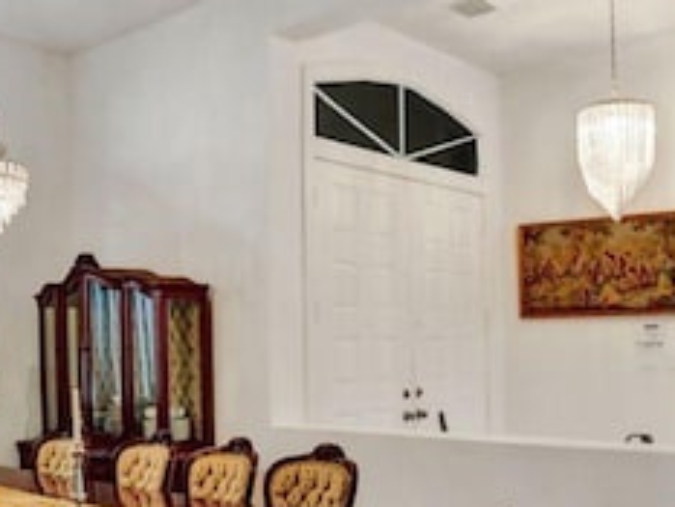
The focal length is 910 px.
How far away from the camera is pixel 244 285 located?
4.99 metres

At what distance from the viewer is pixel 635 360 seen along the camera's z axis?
6.19m

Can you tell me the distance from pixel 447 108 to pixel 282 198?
195 cm

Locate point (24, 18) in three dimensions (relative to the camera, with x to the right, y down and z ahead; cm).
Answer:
(-184, -136, 550)

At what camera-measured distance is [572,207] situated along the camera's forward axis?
660cm

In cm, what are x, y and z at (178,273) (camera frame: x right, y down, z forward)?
(-92, 13, 530)

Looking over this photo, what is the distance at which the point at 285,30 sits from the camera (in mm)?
4965

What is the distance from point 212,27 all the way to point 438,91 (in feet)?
5.84

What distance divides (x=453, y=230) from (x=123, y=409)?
2756 mm

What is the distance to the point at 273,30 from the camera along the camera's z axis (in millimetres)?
4977

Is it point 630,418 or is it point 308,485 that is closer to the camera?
point 308,485

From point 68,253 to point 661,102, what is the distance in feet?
13.3

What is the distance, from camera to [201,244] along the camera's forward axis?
5.22 m

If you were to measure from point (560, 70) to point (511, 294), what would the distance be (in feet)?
5.38

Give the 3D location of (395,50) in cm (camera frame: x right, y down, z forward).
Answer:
(37, -129, 604)

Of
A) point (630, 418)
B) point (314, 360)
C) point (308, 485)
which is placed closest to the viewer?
point (308, 485)

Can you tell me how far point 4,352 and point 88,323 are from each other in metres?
0.96

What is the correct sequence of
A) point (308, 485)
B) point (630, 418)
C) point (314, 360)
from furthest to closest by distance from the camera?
1. point (630, 418)
2. point (314, 360)
3. point (308, 485)

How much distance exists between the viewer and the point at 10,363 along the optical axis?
18.6 feet

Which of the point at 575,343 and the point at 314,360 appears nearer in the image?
the point at 314,360

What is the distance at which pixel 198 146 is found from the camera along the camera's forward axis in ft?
17.4

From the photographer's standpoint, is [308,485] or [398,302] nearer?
[308,485]

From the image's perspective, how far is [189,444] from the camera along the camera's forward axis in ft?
16.3
